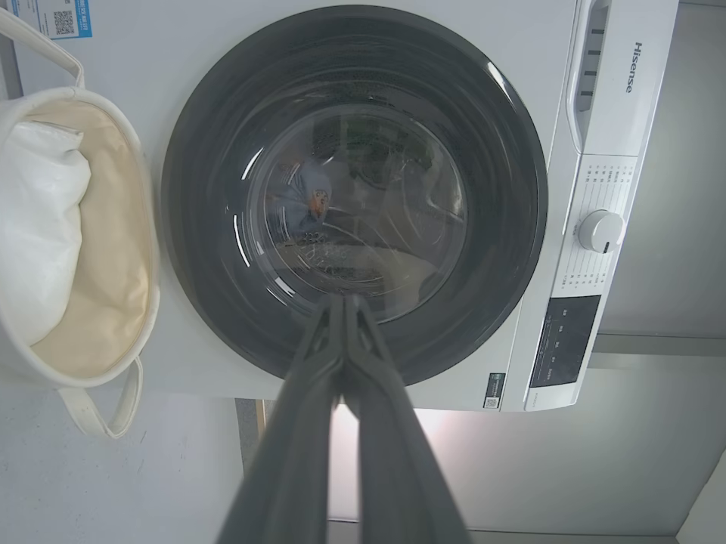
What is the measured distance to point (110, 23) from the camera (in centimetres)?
41.0

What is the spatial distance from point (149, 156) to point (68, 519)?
2.250 feet

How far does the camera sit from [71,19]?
1.345 ft

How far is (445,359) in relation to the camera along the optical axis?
20.43 inches

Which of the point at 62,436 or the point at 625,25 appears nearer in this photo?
the point at 625,25

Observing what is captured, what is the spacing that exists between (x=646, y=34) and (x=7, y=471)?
1.008 m

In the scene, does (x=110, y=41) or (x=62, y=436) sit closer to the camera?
(x=110, y=41)

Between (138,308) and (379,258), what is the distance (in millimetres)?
330

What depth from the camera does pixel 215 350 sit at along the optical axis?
580 mm

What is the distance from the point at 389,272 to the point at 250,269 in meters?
0.195

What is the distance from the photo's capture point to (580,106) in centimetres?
41.9

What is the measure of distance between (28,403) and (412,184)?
67.0cm

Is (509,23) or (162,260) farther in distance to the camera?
(162,260)

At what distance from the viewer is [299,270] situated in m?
0.531

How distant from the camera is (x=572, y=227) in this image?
0.475 m

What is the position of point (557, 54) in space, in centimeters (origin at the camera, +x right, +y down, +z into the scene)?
(21.2, -23.8, 39.7)

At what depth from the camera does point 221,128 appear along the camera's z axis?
429mm

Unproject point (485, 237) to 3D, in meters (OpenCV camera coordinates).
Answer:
(0.155, -0.044, 0.475)

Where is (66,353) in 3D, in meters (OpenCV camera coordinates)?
(-0.316, 0.088, 0.378)

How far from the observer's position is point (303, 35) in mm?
385

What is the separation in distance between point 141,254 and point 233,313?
148 mm
